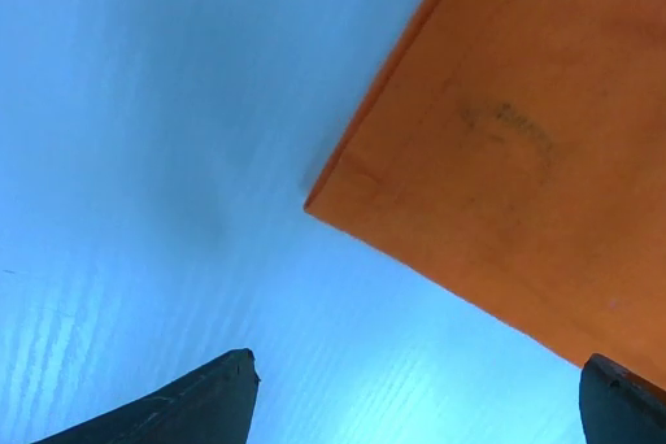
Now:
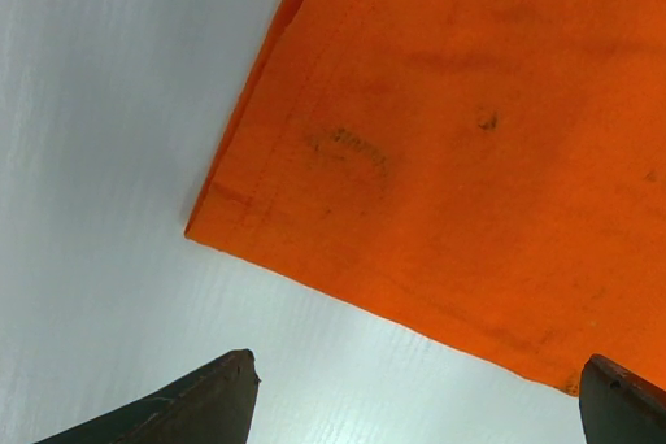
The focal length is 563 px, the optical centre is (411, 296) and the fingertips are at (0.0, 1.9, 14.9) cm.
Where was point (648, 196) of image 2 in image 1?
out of view
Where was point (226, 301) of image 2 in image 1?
[337, 280]
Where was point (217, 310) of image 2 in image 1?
[326, 289]
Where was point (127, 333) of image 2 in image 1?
[230, 301]
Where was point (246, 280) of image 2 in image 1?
[363, 262]
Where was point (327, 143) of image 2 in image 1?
[487, 119]
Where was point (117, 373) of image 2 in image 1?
[217, 338]
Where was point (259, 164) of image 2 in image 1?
[402, 136]
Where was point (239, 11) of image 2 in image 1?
out of view
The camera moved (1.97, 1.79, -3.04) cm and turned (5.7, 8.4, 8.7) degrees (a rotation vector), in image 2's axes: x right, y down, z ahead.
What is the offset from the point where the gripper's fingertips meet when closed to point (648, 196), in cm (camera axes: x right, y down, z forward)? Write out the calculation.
Same point in image 1: out of view, so can't triangulate
Depth ≈ 22.9 cm
Right of the camera = (x − centre x) × depth / focal length = (648 − 411) × 22.9 / 563 = 9.6 cm
Down from the camera = (y − centre y) × depth / focal length = (196 − 296) × 22.9 / 563 = -4.1 cm
Offset = (right, down, depth) − fingertips = (9.6, -4.1, 22.9) − (0.0, 1.9, 14.9) = (9.6, -6.0, 8.0) cm
Between the fingers? no
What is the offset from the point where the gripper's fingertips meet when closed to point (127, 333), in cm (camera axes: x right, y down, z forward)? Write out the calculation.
Same point in image 1: (230, 301)
Lens distortion: small
Without the rotation = (230, 301) rotated by (-5.7, -8.4, -8.7) degrees = (139, 395)
Shift in y = 395 − 333 = 62 px
Pixels from centre = 395 − 296 = 99 px
Depth = (focal length × move down − pixels from centre × move ahead) / shift = (563 × 1.79 − 99 × (-3.04)) / 62 = (1007.77 − (-300.96)) / 62 = 1308.73 / 62 = 21.1 cm
Right of the camera = (x − centre x) × depth / focal length = (127 − 411) × 21.1 / 563 = -10.6 cm
Down from the camera = (y − centre y) × depth / focal length = (333 − 296) × 21.1 / 563 = 1.4 cm
Offset = (right, down, depth) − fingertips = (-10.6, 1.4, 21.1) − (0.0, 1.9, 14.9) = (-10.6, -0.5, 6.2) cm
Between the fingers? no
